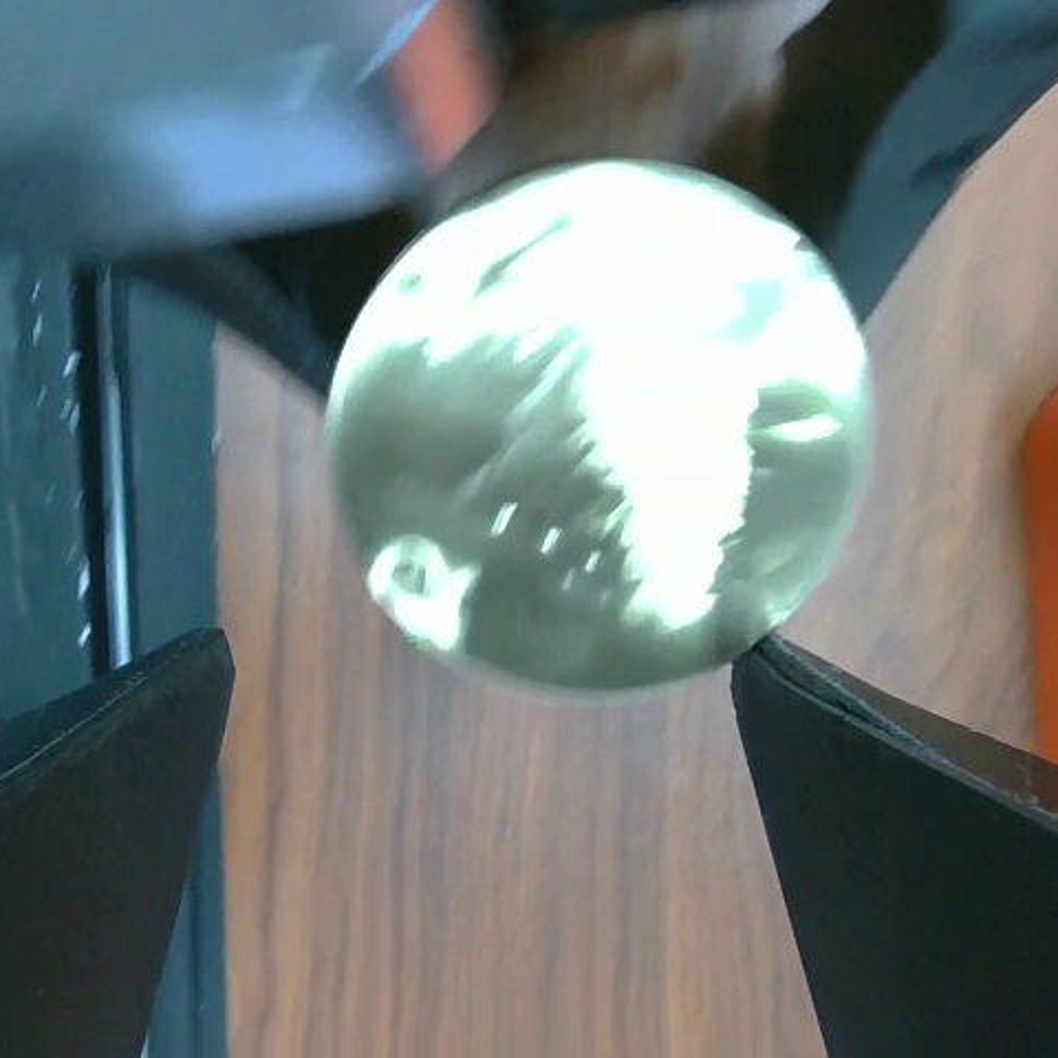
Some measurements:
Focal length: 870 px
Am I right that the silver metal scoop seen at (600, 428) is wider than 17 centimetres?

No.

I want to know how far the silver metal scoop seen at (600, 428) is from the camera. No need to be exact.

Around 13 centimetres.

